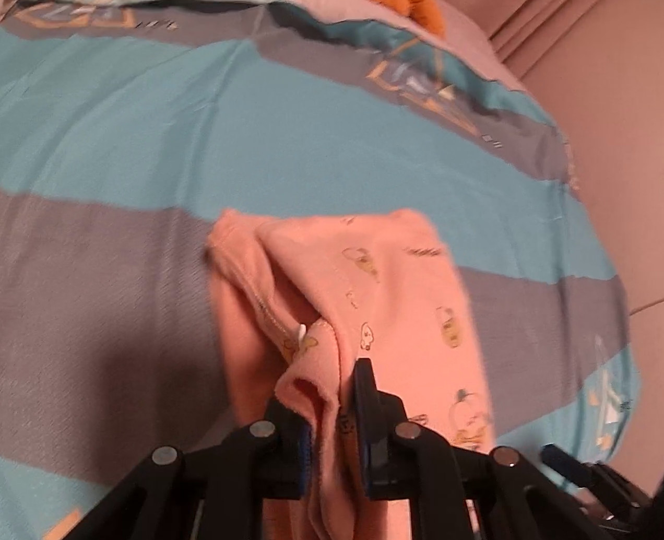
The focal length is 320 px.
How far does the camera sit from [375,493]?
6.3cm

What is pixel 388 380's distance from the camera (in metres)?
0.155

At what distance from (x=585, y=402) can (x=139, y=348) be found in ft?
1.609

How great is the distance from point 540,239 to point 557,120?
1.182 meters

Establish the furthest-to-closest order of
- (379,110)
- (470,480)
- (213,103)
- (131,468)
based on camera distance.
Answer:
(379,110) → (213,103) → (131,468) → (470,480)

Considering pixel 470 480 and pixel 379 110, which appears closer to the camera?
pixel 470 480

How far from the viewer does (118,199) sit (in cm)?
17.5

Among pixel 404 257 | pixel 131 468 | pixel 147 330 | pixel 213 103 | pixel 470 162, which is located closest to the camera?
pixel 131 468

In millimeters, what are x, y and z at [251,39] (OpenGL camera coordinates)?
(-99, 282, -307)

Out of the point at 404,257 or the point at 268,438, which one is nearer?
the point at 268,438

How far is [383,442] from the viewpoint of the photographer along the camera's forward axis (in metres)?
0.074

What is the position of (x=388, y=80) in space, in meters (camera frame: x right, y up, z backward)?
(0.085, 0.293, -0.427)

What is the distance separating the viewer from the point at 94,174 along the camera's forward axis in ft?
0.568

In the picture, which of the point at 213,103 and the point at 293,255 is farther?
the point at 213,103

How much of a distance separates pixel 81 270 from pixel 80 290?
1.2cm

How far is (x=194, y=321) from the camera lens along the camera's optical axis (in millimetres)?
168

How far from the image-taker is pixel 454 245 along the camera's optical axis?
307 millimetres

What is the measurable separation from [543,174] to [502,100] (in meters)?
0.181

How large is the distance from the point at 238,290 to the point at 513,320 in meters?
0.282

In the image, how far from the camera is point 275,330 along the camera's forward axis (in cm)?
14.8

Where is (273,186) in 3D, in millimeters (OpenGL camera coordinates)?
(-45, 64, -236)

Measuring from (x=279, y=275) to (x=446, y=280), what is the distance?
0.129 metres

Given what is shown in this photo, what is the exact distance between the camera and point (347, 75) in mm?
382
